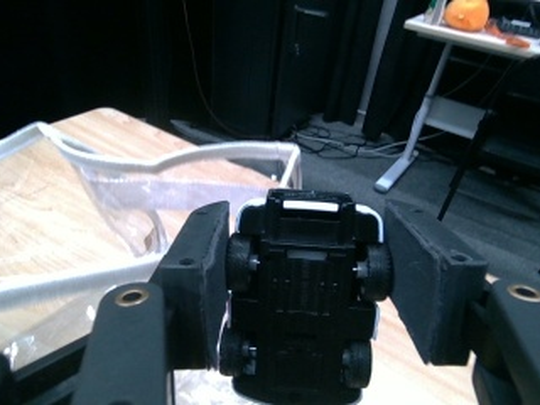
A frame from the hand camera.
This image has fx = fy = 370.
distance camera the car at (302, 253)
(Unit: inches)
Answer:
It's roughly 3.7in from the lens.
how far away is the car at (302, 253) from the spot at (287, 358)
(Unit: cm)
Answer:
Estimated: 2.9cm.
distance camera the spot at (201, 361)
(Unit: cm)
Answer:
About 7.4cm from the camera.
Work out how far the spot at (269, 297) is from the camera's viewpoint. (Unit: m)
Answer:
That's 0.096m.
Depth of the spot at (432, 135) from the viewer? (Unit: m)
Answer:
Around 1.991m.
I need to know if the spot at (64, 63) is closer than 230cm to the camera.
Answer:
yes
